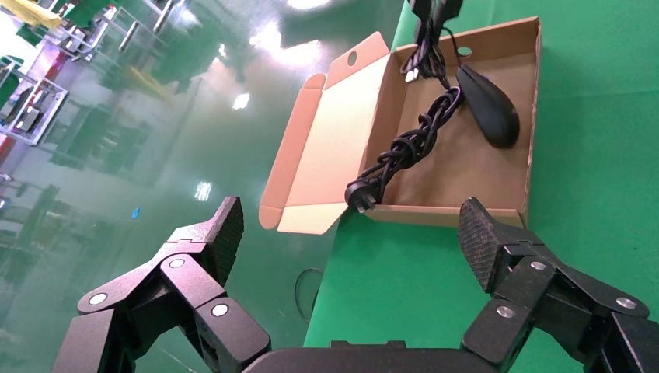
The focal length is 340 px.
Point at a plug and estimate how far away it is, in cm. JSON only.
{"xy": [360, 190], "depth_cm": 35.6}
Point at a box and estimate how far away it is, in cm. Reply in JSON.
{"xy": [357, 106], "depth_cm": 49.8}
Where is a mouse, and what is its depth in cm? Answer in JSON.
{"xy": [493, 108], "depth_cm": 36.4}
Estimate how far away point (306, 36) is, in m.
2.090
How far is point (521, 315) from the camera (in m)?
0.085
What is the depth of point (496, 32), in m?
0.385
